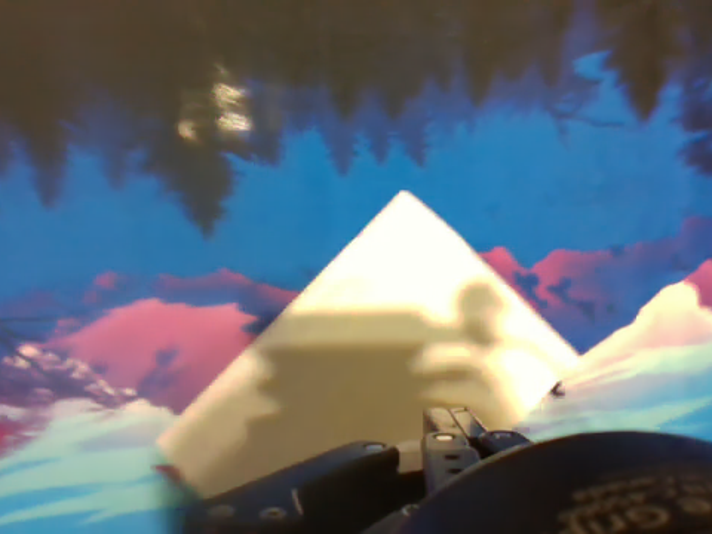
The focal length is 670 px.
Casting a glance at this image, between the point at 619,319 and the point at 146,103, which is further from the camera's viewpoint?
the point at 619,319

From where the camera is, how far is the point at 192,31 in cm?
38.4

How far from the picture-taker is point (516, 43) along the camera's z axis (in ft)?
1.36

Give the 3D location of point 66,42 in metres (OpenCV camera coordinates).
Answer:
(-0.163, -0.126, 0.374)

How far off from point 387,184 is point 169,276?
0.14 meters

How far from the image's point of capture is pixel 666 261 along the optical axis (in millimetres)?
444

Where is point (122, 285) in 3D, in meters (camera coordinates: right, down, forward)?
(-0.137, 0.011, 0.391)

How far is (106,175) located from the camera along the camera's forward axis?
0.38m

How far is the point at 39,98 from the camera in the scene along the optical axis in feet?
1.23

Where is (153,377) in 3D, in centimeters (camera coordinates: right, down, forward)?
(-12.1, 6.6, 39.8)

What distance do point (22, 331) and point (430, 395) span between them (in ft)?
0.81

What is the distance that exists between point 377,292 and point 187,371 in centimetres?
12.5

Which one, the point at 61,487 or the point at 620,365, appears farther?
the point at 620,365

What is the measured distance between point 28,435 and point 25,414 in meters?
0.01

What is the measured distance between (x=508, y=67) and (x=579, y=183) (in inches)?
3.36

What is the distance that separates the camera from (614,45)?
423 millimetres

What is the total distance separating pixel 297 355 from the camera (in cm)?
41.0

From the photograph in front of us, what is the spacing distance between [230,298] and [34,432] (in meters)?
0.14

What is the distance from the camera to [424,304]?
420 mm

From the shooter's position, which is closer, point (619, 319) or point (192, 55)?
point (192, 55)

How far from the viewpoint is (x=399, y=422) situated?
424 millimetres
